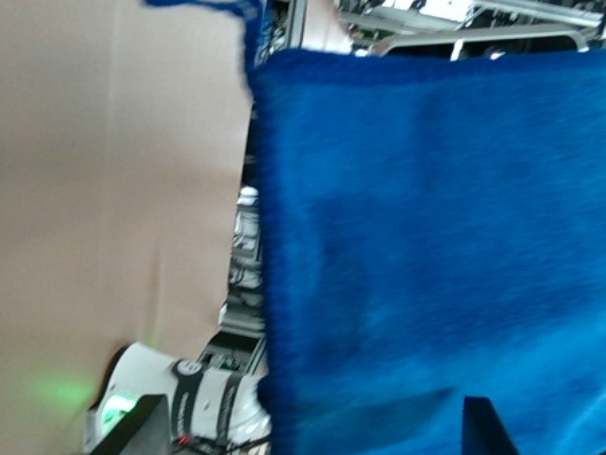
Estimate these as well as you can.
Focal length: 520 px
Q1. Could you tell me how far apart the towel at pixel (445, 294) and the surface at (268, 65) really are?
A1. 77 millimetres

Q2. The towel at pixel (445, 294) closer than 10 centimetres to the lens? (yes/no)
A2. No

